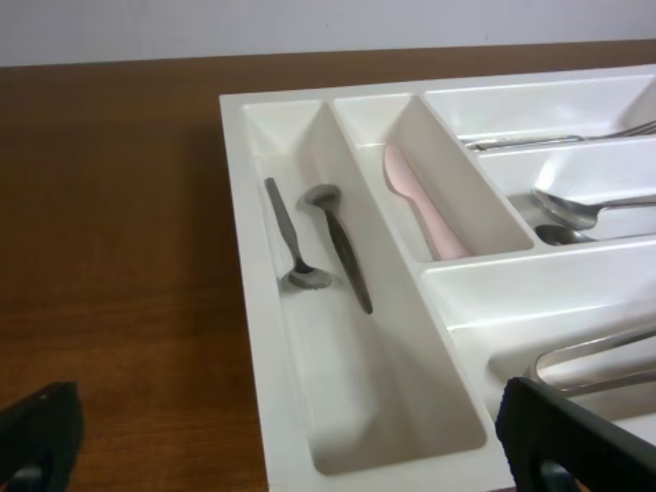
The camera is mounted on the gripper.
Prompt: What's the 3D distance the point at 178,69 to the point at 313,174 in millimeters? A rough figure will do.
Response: It's about 261 millimeters.

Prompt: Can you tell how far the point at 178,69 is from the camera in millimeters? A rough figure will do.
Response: Close to 519 millimeters.

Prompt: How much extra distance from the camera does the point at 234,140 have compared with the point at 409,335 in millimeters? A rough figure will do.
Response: Just about 87 millimeters.

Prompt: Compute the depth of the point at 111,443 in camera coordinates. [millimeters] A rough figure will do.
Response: Its depth is about 215 millimeters.

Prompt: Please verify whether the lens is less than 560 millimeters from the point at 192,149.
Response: Yes

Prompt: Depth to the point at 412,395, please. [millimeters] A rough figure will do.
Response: Looks like 239 millimeters.

